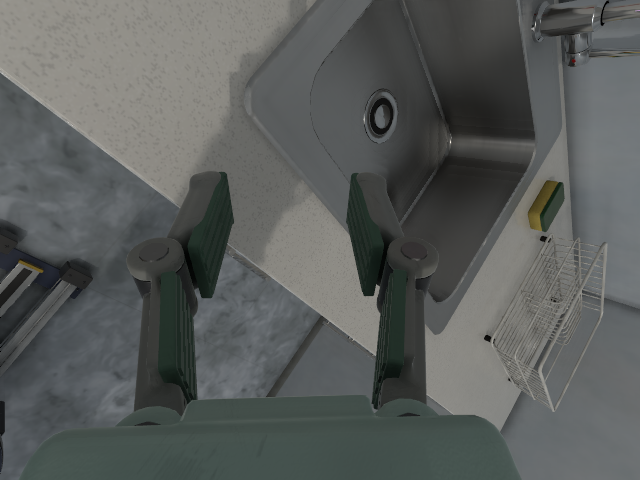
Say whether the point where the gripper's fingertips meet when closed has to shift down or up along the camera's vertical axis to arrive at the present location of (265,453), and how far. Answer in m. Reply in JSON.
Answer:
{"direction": "down", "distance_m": 0.039}

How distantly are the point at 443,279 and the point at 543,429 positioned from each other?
84.8 centimetres

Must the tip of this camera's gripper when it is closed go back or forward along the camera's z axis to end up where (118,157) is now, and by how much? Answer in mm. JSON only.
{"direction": "forward", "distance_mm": 97}

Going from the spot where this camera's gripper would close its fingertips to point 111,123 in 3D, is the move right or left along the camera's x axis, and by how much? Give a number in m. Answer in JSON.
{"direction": "left", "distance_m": 0.122}

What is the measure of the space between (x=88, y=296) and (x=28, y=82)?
1075 mm

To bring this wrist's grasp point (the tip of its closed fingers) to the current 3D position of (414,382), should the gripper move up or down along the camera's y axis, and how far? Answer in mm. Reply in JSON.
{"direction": "down", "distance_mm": 41}

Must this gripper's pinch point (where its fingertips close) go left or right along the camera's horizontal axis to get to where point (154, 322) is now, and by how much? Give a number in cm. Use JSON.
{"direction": "left", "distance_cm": 2.7}

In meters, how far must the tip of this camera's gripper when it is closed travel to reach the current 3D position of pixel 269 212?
0.191

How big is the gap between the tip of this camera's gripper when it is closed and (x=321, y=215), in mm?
231

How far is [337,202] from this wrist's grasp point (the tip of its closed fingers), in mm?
238

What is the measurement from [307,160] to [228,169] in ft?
0.258

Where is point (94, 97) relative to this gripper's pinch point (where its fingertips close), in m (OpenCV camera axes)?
(-0.126, -0.078, 0.080)

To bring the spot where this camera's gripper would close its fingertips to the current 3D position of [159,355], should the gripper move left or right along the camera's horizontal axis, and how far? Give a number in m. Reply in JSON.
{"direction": "left", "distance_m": 0.023}

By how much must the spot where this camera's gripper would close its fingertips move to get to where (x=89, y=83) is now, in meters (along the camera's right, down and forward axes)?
(-0.127, -0.085, 0.077)

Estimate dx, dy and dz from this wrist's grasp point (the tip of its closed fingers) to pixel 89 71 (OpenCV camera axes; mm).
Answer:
(-126, -92, 75)

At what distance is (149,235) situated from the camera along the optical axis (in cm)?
114.6

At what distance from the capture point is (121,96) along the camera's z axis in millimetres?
224

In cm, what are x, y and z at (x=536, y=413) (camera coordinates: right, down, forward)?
(70.0, 56.1, 113.9)

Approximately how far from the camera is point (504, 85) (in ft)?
1.984

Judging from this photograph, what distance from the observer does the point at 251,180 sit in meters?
0.301
